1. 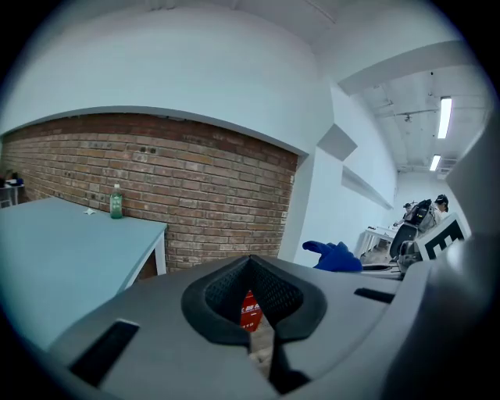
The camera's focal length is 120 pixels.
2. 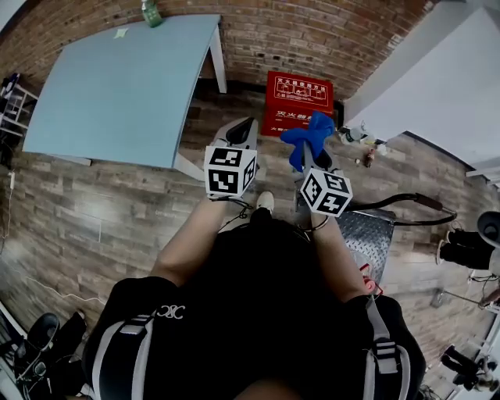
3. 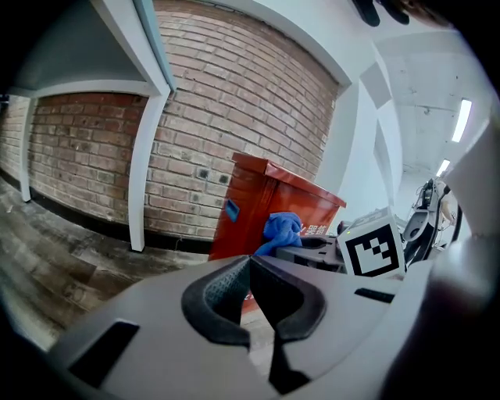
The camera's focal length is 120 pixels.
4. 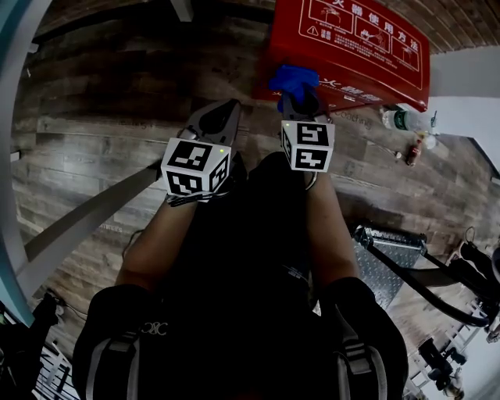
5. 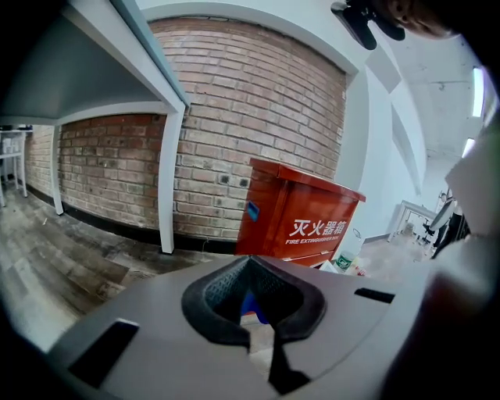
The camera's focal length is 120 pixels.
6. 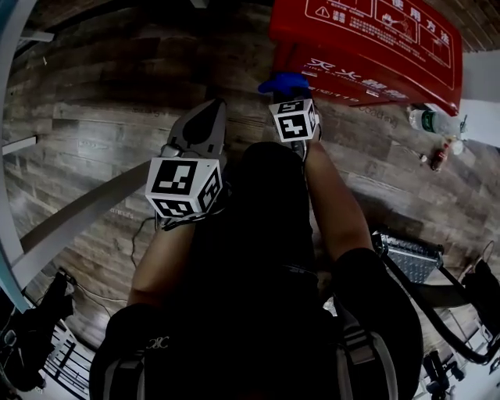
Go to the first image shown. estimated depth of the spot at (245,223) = 34.6 in.
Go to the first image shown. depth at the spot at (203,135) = 27.4 in.
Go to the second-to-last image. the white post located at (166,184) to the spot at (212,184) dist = 8.1 in.
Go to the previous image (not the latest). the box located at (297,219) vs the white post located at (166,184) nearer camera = The box.
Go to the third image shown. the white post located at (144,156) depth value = 13.4 in.
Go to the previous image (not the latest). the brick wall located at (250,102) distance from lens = 18.8 in.
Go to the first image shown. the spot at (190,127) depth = 25.9 in.
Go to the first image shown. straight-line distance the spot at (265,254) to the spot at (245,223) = 14.3 in.
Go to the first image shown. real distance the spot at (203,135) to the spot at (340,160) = 46.3 in.
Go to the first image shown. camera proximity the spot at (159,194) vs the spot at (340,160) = The spot at (159,194).
